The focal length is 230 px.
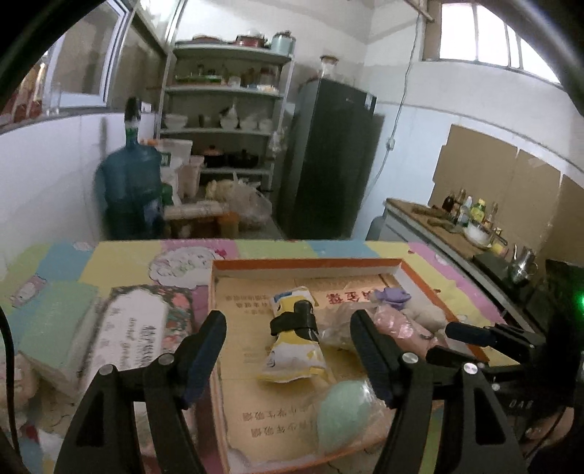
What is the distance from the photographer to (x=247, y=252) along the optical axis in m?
0.343

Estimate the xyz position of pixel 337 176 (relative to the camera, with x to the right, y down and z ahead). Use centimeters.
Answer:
(41.5, -68.2, 185.1)

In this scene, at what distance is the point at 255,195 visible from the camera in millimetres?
988

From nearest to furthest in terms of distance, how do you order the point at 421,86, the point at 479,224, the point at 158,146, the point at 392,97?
the point at 479,224
the point at 158,146
the point at 421,86
the point at 392,97

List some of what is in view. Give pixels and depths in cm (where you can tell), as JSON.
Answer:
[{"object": "mint green puff", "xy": [343, 411], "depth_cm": 12.3}, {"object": "black strap", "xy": [293, 324], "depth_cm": 18.9}, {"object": "orange-rimmed cardboard tray", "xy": [310, 263], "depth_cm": 29.4}, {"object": "blue water jug", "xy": [131, 182]}, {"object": "shelf rack", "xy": [226, 109], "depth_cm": 156.8}, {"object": "dark fridge", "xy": [328, 156], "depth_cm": 171.1}]

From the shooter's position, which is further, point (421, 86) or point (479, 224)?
point (421, 86)

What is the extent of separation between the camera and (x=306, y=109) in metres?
1.556

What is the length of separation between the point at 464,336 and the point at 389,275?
0.190m

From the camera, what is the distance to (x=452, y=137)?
1.074 m

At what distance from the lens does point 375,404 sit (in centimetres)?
12.6

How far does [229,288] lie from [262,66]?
2.144m

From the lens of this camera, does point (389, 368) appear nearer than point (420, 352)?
Yes

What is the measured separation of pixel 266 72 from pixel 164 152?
1332 mm

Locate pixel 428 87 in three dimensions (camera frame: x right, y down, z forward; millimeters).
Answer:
(1084, -1312, 1124)

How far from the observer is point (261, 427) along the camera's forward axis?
0.133 meters

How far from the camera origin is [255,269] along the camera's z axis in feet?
0.902

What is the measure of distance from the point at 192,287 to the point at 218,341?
0.575ft

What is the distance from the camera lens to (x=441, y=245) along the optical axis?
80.3cm
